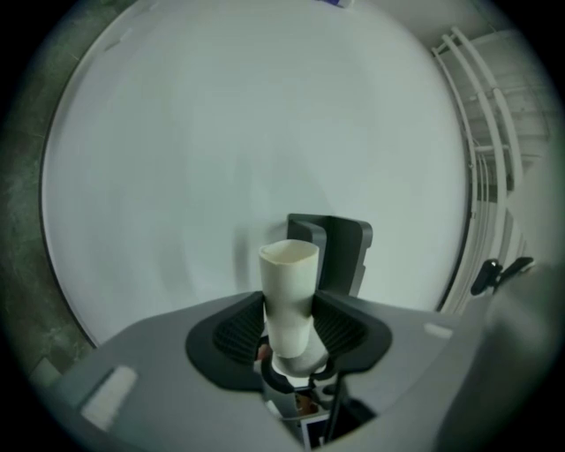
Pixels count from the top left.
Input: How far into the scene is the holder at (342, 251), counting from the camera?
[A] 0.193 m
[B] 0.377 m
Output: [A]
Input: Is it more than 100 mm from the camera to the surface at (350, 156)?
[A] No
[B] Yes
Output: [B]
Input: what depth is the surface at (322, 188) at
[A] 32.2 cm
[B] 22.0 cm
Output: [B]
